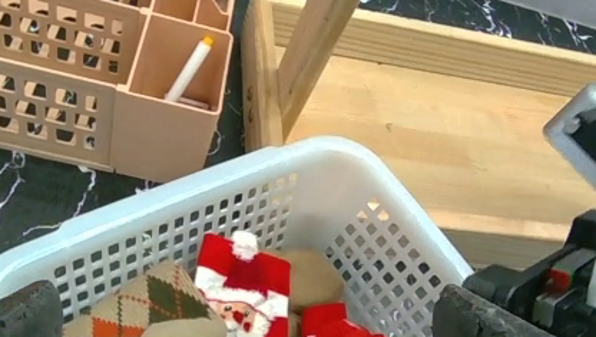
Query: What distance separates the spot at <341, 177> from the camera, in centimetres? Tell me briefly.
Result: It's roughly 40.6 cm from the lens.
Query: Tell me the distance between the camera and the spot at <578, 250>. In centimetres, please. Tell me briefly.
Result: Approximately 22.8 cm.
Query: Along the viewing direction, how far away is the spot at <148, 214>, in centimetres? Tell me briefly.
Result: Its depth is about 32.9 cm.
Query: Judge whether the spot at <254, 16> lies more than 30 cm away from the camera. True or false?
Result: True.
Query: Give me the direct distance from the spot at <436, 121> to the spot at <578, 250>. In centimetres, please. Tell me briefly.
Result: 38.4 cm or so.
